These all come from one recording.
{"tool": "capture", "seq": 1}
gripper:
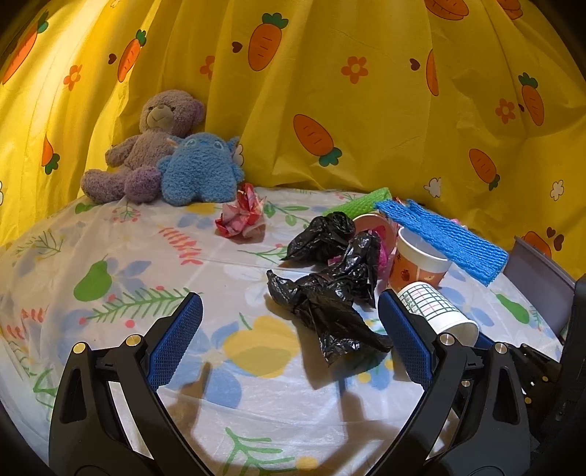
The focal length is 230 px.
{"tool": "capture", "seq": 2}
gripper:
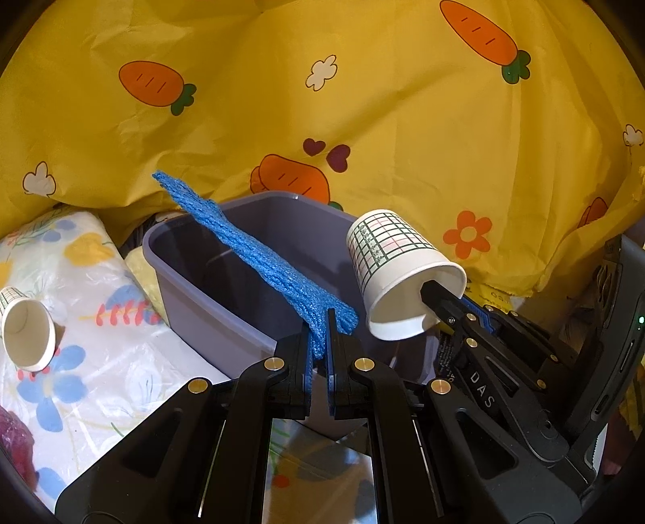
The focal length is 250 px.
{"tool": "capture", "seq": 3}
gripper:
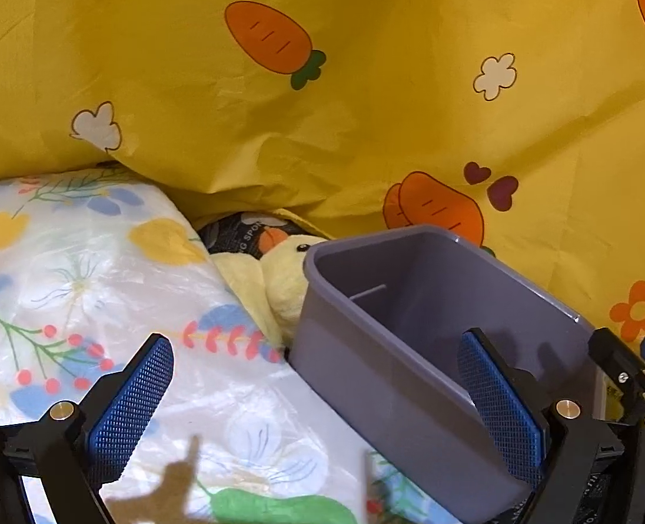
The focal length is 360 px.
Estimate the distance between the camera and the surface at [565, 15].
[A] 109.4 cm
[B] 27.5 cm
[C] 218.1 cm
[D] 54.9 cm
B
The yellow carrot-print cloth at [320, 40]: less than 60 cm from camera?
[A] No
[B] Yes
B
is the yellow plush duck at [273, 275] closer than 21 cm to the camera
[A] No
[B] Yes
A
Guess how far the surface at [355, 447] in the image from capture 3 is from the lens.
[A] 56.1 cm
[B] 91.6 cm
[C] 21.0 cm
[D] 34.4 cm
C
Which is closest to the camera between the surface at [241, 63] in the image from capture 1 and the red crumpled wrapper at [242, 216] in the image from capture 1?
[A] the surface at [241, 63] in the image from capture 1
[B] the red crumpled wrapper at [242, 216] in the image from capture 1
B
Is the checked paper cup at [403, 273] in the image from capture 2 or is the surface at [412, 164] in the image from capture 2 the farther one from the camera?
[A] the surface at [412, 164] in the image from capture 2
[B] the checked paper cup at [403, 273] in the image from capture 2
A
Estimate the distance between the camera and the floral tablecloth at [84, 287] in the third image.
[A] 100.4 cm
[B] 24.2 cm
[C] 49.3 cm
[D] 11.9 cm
B
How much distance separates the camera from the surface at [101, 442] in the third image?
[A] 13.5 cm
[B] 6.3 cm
B
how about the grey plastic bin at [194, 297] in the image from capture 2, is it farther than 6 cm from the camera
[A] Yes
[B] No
A
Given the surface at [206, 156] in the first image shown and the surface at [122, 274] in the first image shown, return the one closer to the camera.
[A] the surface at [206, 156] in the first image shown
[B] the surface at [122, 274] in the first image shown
B
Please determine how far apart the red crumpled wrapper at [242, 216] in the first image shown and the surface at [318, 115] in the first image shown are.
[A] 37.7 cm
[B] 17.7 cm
A
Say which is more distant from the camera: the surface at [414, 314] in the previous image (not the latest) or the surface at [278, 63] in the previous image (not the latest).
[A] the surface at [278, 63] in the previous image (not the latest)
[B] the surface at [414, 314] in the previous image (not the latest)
A
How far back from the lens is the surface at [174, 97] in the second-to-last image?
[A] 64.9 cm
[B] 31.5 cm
B
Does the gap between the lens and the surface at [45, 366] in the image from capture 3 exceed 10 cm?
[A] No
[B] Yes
B
